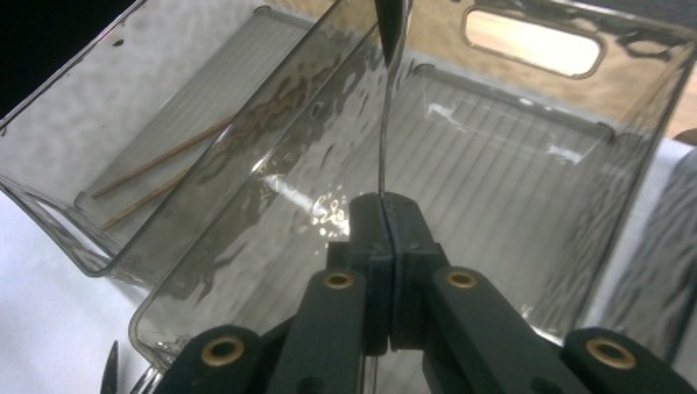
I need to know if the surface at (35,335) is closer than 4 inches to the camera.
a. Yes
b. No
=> b. No
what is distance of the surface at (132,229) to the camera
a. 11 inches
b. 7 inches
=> a. 11 inches
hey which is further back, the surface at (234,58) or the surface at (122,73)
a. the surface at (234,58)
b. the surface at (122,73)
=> a. the surface at (234,58)
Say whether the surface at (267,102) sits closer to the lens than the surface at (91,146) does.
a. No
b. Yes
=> b. Yes
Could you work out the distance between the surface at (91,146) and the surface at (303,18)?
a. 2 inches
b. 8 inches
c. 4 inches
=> b. 8 inches
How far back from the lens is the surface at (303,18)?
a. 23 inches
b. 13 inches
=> b. 13 inches
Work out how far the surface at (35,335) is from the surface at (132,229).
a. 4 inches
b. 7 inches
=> a. 4 inches
